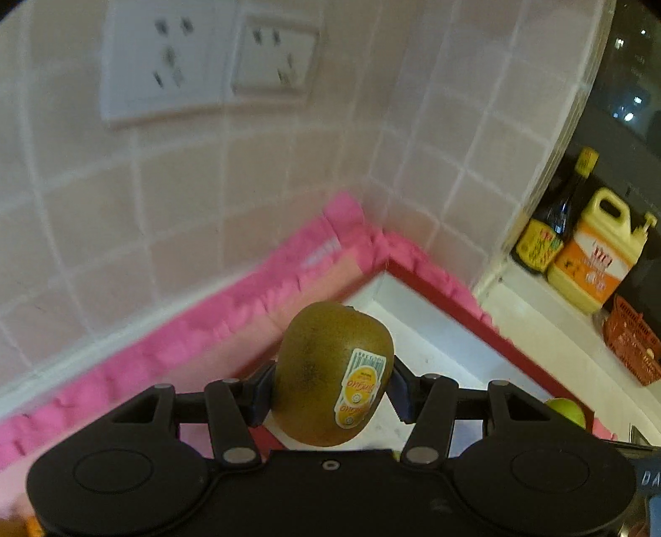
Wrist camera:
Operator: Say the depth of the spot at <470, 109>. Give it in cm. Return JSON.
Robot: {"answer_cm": 29}
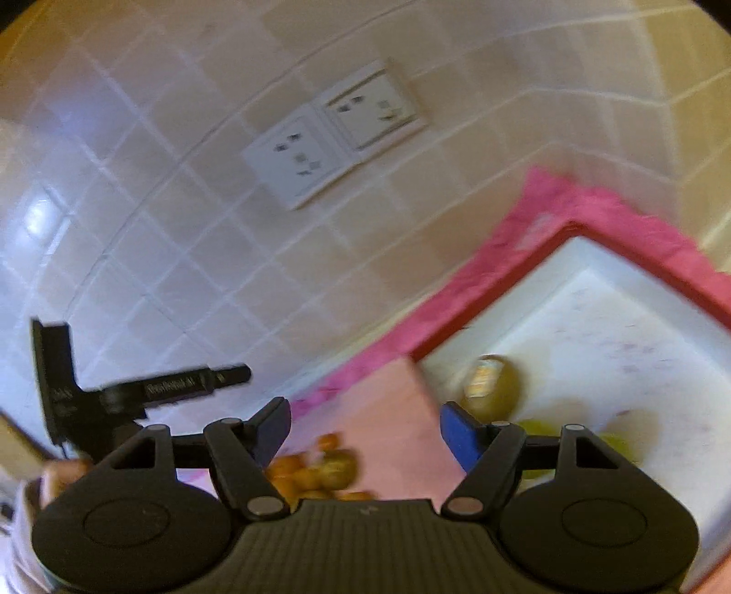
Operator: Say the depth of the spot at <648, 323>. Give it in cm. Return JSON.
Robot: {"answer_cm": 23}
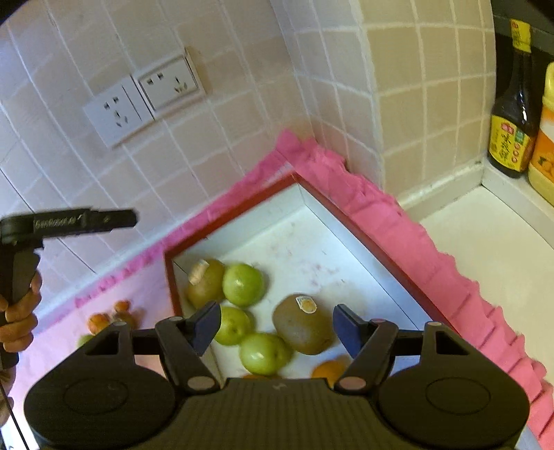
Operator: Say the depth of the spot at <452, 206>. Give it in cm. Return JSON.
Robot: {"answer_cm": 36}
